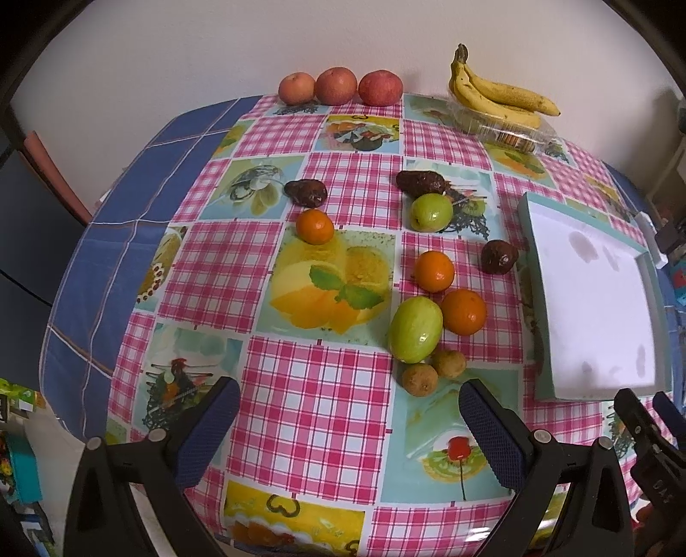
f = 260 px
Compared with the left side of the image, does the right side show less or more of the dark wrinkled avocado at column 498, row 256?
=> More.
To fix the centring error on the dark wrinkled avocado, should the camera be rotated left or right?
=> Right.
